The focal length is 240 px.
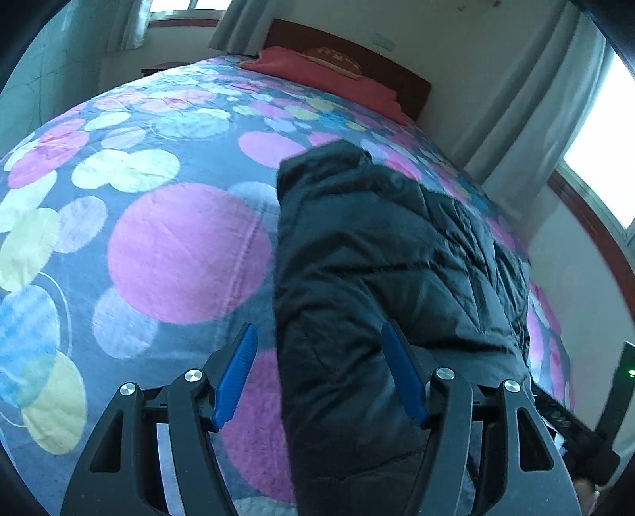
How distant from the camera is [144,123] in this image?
280 millimetres

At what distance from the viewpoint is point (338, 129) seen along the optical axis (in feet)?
1.869

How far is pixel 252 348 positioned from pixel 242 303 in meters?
0.094

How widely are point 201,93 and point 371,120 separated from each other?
26.13 inches

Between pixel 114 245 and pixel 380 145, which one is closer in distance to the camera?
pixel 114 245

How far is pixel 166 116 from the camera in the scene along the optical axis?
0.320 m

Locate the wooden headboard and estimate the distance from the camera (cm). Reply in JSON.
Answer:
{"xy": [397, 72], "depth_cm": 121.9}

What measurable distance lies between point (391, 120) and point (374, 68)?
22.53 inches

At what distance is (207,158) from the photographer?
0.291 metres

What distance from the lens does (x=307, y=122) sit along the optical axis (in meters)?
0.522

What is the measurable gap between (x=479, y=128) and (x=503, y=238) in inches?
21.56

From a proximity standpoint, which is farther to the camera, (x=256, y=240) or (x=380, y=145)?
(x=380, y=145)

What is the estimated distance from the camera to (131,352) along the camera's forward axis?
12.5 centimetres

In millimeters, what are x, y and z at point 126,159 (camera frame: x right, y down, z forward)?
(-252, -138, 217)

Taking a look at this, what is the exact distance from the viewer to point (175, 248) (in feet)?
0.643

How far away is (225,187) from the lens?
0.273m

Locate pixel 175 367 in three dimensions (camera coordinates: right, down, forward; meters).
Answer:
(-0.101, 0.072, 0.137)

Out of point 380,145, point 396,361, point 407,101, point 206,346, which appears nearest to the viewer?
point 396,361
